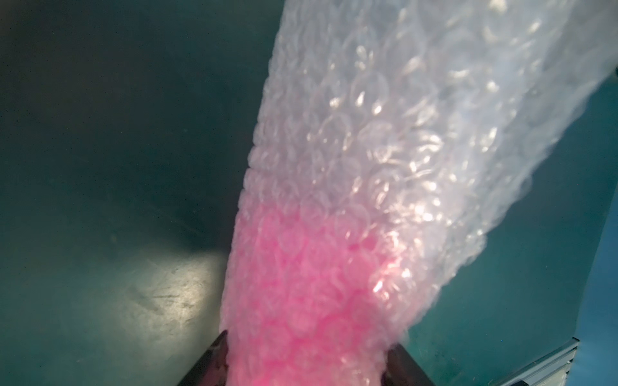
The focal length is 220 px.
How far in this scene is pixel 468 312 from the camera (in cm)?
26.3

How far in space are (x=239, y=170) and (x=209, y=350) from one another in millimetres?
86

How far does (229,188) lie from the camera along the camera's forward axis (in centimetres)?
13.1

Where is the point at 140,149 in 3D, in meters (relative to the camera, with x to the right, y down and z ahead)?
(-0.085, -0.023, 0.110)

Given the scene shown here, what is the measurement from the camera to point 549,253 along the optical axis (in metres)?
0.32

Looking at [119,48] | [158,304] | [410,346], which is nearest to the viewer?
[119,48]

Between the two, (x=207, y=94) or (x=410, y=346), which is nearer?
(x=207, y=94)

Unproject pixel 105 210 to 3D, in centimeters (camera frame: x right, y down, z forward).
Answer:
(-10.3, 0.6, 11.0)

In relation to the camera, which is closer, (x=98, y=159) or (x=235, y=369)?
(x=235, y=369)

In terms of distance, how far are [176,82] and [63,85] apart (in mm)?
44

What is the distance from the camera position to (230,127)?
0.408 ft

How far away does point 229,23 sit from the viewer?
0.375 feet

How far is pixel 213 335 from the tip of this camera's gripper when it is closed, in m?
0.09

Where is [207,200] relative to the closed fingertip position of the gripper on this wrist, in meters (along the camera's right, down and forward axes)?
(-0.058, -0.049, 0.032)

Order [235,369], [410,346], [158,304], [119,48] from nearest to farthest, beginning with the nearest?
[235,369]
[119,48]
[158,304]
[410,346]

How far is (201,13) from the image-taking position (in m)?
0.11

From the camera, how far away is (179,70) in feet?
0.36

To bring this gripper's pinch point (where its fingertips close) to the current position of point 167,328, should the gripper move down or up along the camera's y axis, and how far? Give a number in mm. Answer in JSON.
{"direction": "down", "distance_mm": 24}

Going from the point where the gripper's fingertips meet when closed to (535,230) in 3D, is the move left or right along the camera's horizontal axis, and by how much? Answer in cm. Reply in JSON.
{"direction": "right", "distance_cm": 30.3}

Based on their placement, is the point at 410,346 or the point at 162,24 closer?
the point at 162,24

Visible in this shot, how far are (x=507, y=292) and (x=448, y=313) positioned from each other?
0.12 metres

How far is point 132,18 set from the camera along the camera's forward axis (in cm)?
10.0

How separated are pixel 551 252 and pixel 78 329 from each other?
527 millimetres

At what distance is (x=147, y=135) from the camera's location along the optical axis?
110 millimetres

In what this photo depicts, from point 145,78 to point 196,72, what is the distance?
0.93 inches

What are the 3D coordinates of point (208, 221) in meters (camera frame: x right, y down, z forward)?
(-0.059, 0.013, 0.130)

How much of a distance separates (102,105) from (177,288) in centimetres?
9.8
